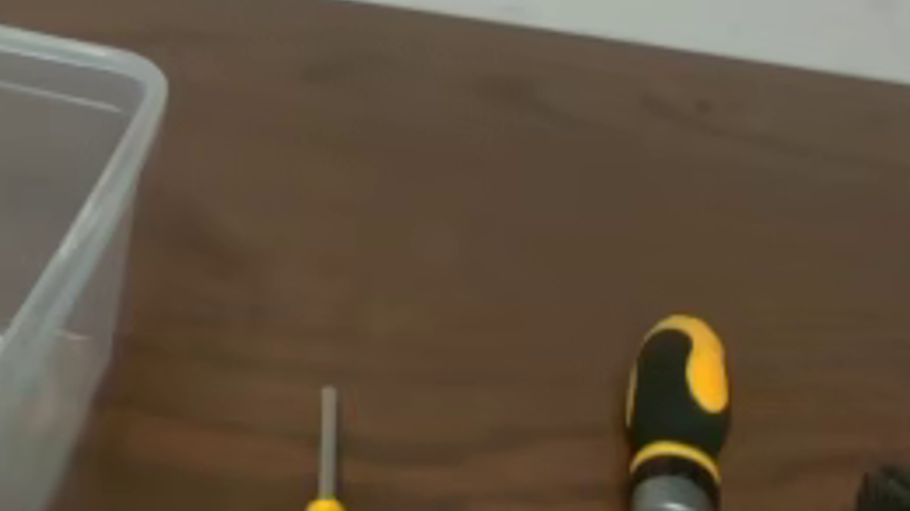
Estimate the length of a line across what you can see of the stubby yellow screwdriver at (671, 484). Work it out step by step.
Physical size: about 2.4 cm
Edge pixels: (631, 484), (719, 484)
Apparent size = 719 - 631 = 88 px
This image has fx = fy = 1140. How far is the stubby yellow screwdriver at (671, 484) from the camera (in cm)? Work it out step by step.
Depth = focal length * physical size / apparent size = 1140 * 2.4 / 88 = 31.1 cm
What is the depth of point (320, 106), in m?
0.520
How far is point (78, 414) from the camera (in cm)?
33.0
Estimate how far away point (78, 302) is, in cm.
25.8
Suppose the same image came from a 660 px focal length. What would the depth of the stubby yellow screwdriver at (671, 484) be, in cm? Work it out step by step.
Depth = focal length * physical size / apparent size = 660 * 2.4 / 88 = 18.0 cm
